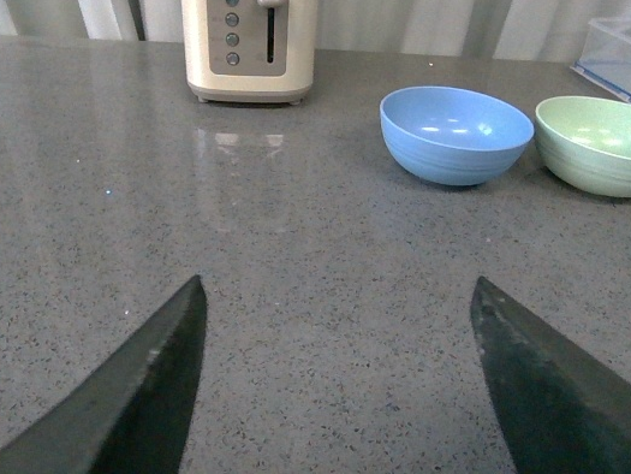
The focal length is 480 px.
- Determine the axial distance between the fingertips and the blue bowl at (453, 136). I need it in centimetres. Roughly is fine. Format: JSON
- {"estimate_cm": 37}
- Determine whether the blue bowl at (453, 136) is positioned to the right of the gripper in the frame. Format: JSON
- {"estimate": true}
